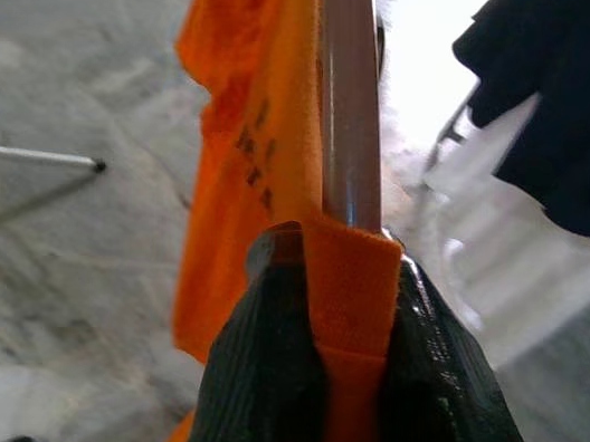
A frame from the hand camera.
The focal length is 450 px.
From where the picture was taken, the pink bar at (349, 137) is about 7 cm away.
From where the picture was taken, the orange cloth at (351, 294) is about 6 cm away.
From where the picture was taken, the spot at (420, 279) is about 7 cm away.
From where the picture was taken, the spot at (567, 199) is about 60 cm away.
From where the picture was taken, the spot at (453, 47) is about 86 cm away.
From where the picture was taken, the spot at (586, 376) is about 89 cm away.
